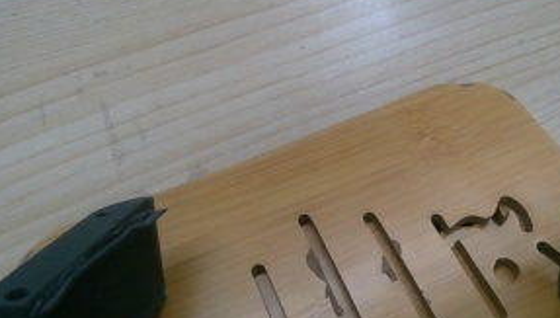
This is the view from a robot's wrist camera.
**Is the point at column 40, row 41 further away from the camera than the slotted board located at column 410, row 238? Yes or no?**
Yes

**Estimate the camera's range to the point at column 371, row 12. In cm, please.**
It's roughly 16.2 centimeters from the lens.

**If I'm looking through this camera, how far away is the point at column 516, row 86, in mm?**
It's roughly 137 millimeters from the lens.

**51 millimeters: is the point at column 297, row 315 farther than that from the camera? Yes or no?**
Yes

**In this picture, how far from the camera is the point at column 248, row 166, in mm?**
Estimated at 118 millimeters.

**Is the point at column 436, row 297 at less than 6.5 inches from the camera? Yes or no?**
Yes

